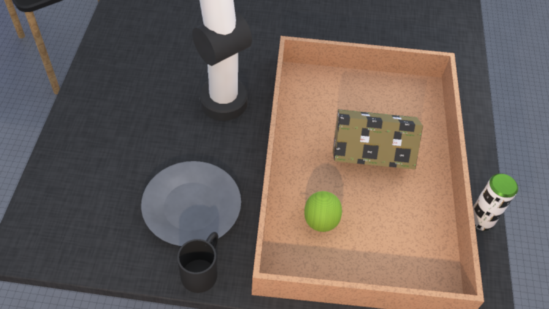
How far back from the lens is the box at 377,139? Answer in m. No need to be exact. Number only.

1.2

the camera and the plate at 190,202 more than 2.8 meters apart? Answer yes or no.

no

Depth to the mug at 198,262, please. Answer in m. No need to be exact. Number only.

1.1

depth of the point at 385,140
Answer in m. No need to be exact. Number only.

1.2

the depth at the point at 230,198? Answer in m. No need to be exact. Number only.

1.2

Camera distance of the point at 315,55? Answer in m. No need to be exact. Number only.

1.4

The can at 494,200 vs the point at 143,116: is the first one farther from the camera? Answer yes or no.

no

